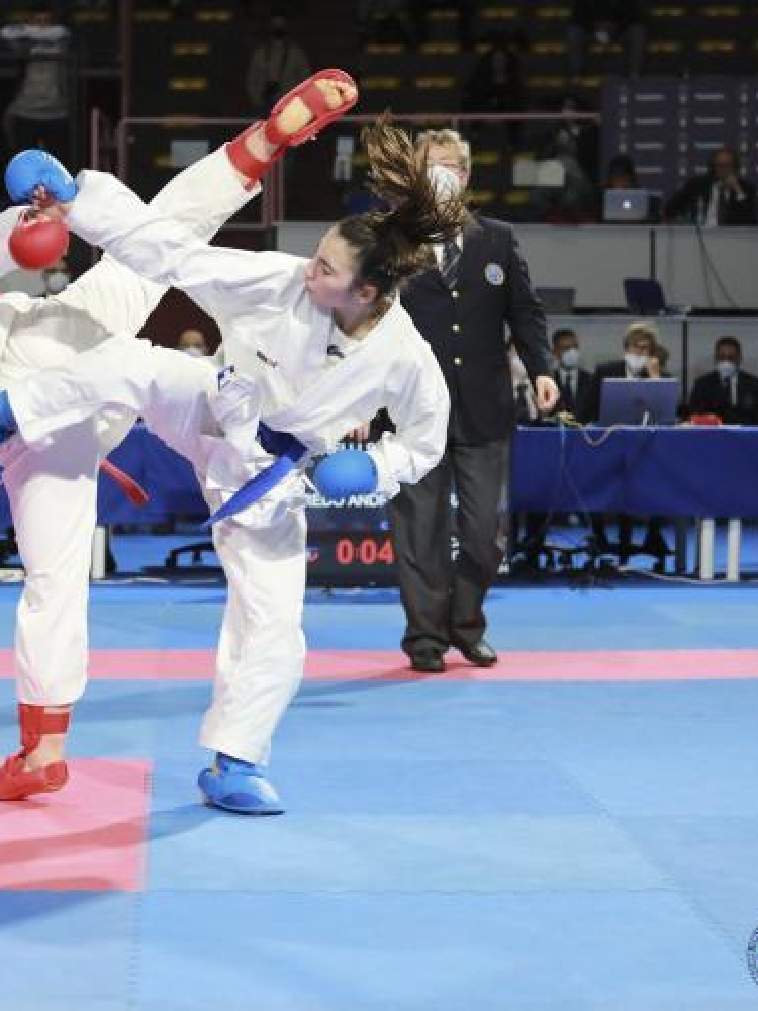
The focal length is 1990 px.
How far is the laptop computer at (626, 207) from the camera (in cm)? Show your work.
Edge pixels: (602, 205), (649, 205)
True span ~ 39.0 cm
Apparent span = 649 - 602 = 47 px
Distance from the camera = focal length * true span / apparent span = 1990 * 39.0 / 47 = 1651.3 cm
